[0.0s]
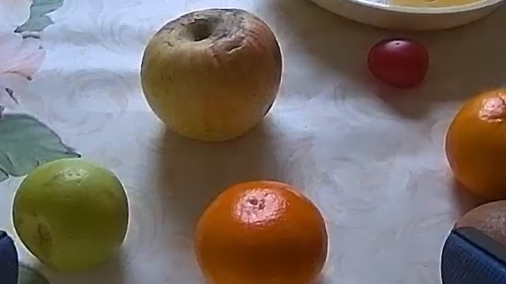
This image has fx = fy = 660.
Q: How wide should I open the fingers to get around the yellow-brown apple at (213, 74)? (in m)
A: 0.07 m
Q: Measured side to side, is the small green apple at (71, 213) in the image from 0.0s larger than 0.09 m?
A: nope
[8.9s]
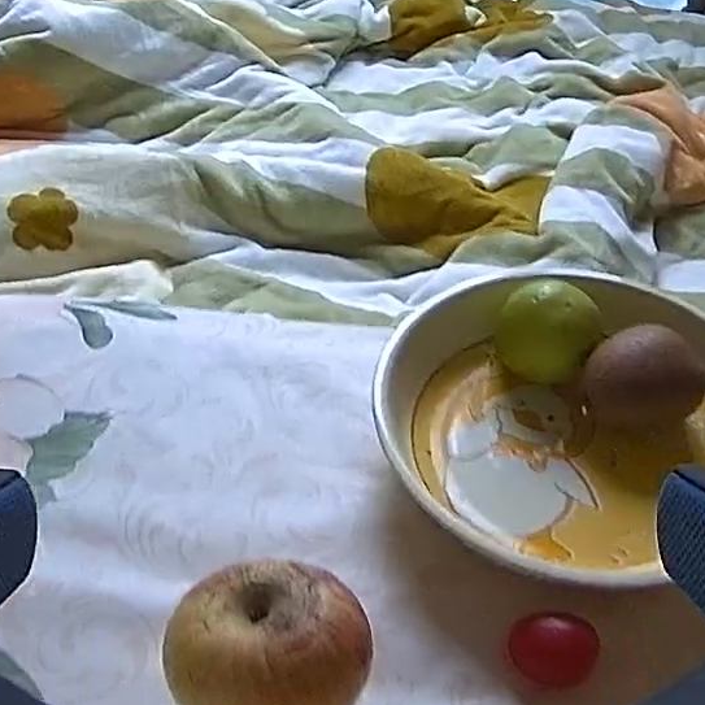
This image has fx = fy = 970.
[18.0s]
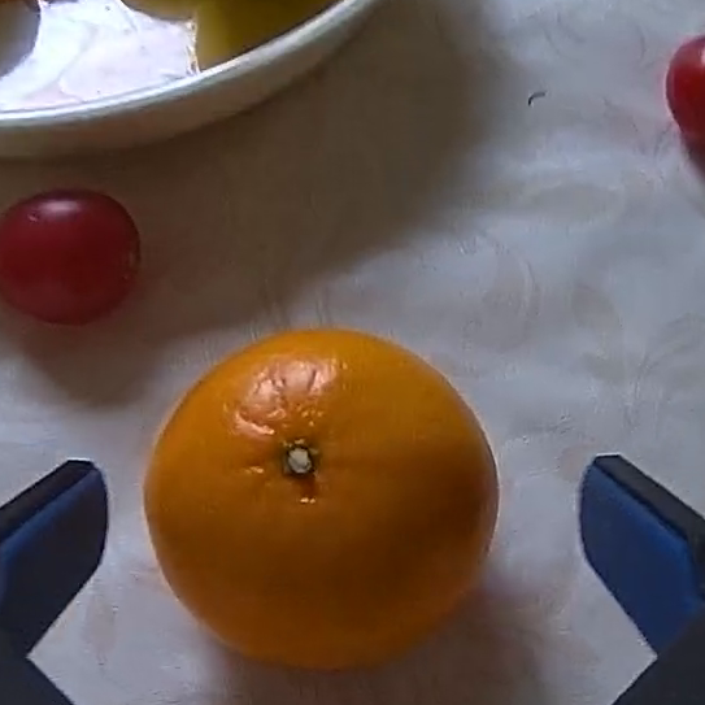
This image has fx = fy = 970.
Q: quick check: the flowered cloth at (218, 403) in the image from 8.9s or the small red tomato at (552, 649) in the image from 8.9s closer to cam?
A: the small red tomato
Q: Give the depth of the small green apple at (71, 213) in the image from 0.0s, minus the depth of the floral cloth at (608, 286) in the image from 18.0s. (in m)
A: 0.06 m
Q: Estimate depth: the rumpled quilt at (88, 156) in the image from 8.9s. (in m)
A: 0.87 m
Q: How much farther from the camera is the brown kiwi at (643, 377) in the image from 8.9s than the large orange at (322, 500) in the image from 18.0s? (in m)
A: 0.29 m
